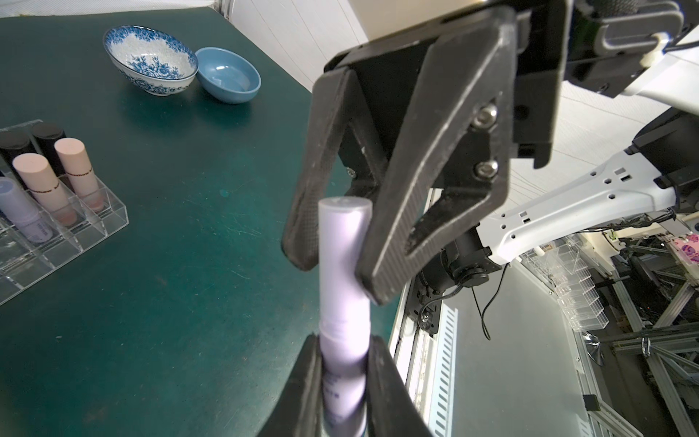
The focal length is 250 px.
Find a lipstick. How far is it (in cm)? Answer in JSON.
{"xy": [343, 264], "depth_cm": 7.5}
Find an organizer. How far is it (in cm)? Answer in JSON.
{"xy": [110, 223], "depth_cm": 28.2}
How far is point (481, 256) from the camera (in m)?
0.383
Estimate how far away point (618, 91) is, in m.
0.137
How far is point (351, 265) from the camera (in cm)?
7.5
